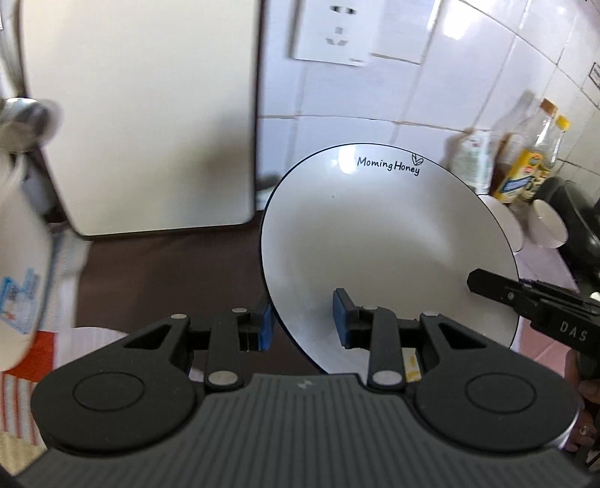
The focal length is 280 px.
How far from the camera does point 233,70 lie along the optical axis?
204mm

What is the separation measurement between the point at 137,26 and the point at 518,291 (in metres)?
0.348

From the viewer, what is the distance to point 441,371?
58 mm

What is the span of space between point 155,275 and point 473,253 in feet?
1.066

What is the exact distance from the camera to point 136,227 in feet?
0.975

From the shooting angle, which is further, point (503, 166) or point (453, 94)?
point (503, 166)

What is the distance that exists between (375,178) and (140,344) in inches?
7.29

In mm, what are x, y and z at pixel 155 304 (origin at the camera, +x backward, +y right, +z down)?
(-274, -163, 77)

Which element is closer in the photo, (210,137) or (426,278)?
(426,278)

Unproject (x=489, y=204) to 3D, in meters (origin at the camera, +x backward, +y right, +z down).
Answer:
(-0.395, 0.318, -0.050)

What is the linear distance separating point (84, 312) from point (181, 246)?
152mm

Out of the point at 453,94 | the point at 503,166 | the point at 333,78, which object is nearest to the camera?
the point at 333,78

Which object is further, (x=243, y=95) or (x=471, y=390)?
(x=243, y=95)

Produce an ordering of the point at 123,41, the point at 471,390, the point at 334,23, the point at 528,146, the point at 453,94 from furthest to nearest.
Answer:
the point at 528,146, the point at 453,94, the point at 334,23, the point at 123,41, the point at 471,390

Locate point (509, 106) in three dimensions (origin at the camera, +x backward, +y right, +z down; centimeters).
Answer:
(-32.0, 33.1, -20.4)

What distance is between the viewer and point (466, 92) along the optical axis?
297 millimetres

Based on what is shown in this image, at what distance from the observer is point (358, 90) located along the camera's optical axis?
11.23 inches

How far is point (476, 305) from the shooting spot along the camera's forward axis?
174 mm

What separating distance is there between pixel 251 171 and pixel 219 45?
0.136 metres

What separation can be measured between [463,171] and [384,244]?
0.318 metres

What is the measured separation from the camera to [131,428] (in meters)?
0.039

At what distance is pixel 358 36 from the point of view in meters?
0.224

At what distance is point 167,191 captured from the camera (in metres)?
0.276
